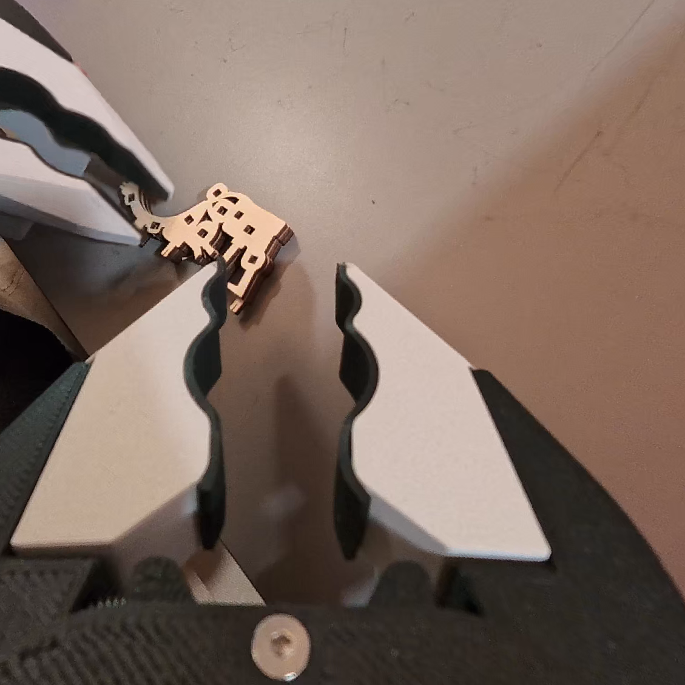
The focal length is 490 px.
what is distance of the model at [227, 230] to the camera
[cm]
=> About 18.2 cm.
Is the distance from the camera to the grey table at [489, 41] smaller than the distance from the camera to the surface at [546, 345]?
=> no
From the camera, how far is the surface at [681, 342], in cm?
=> 14.8 cm from the camera.
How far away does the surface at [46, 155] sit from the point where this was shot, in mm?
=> It's 217 mm away.
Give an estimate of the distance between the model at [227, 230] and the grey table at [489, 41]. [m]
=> Approximately 0.129 m.
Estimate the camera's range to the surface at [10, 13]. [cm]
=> 17.0 cm, roughly.
